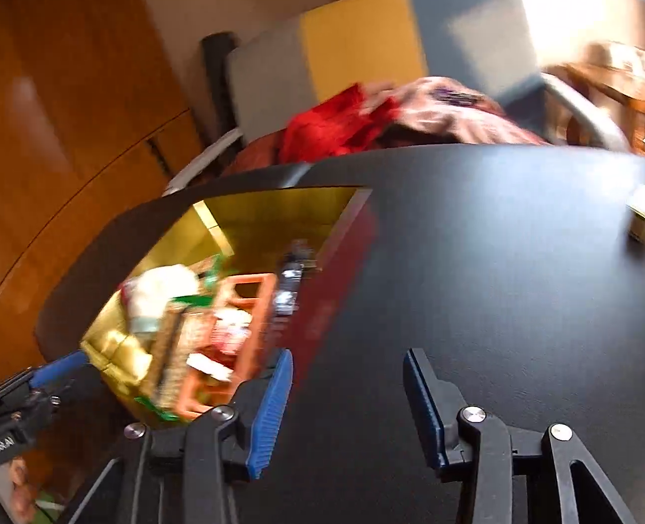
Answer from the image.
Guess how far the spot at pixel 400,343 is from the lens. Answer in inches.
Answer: 8.6 inches
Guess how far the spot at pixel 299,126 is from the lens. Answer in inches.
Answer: 31.4 inches
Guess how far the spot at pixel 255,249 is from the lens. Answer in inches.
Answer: 14.4 inches
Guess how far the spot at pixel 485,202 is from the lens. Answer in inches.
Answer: 11.9 inches
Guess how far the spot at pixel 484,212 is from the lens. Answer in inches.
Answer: 11.4 inches
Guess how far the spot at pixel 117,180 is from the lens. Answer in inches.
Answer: 43.8 inches
